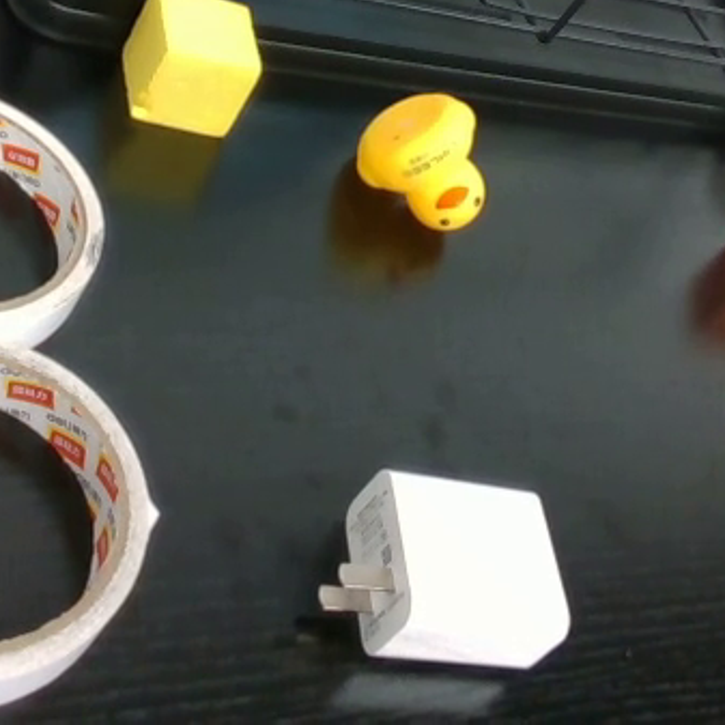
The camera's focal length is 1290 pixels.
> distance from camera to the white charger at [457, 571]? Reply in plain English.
The white charger at [457, 571] appears at a camera distance of 34.9 cm.
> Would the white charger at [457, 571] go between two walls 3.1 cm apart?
Nope
